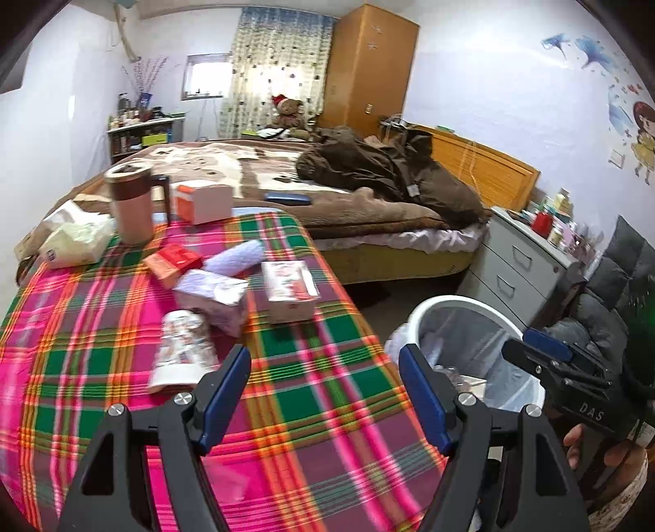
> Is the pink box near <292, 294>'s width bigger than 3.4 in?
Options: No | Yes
No
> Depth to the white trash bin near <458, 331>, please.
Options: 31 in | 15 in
15 in
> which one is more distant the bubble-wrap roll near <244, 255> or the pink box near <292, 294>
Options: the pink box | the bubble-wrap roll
the bubble-wrap roll
